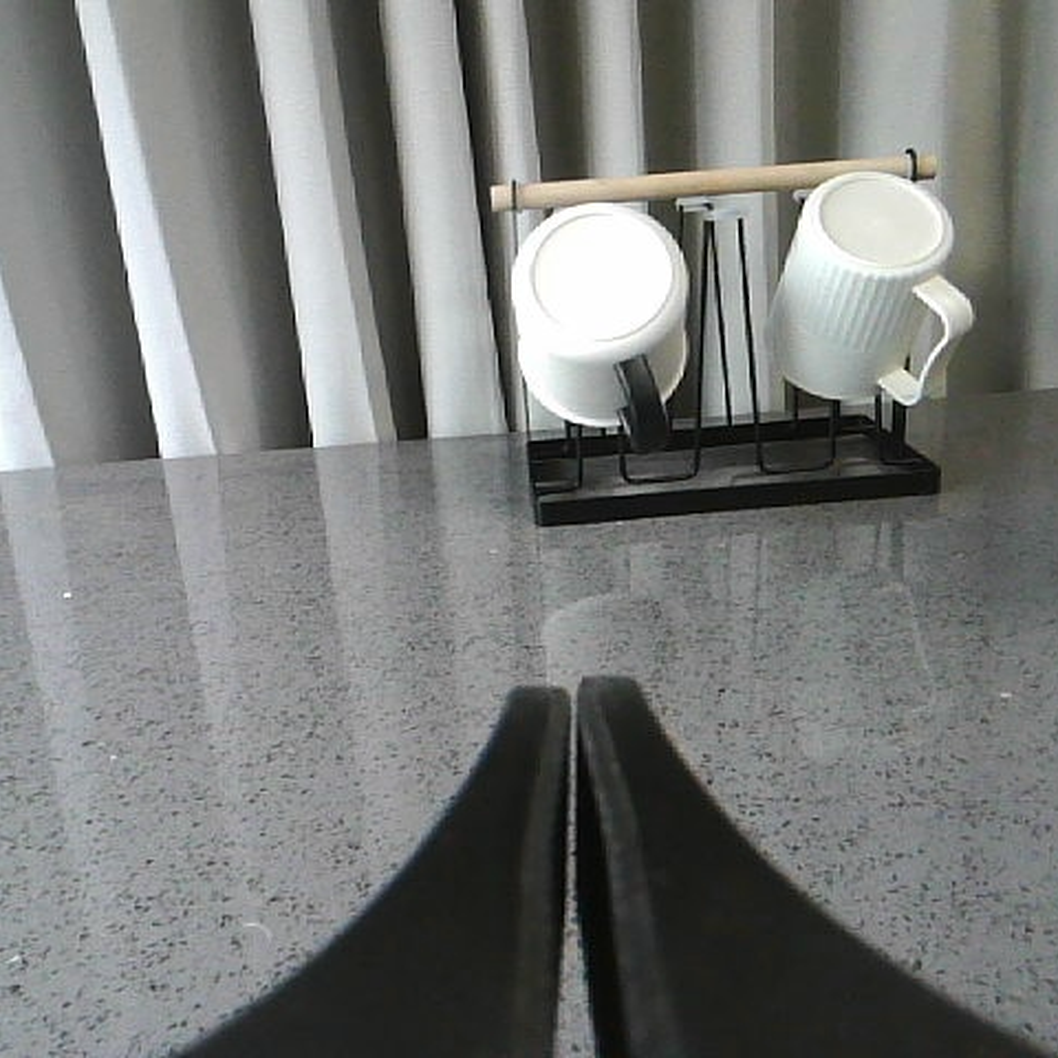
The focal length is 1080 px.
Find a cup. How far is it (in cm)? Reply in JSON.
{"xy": [871, 243], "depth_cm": 53.6}
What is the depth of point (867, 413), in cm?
69.6
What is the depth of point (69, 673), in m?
0.451
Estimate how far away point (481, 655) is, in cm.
44.1
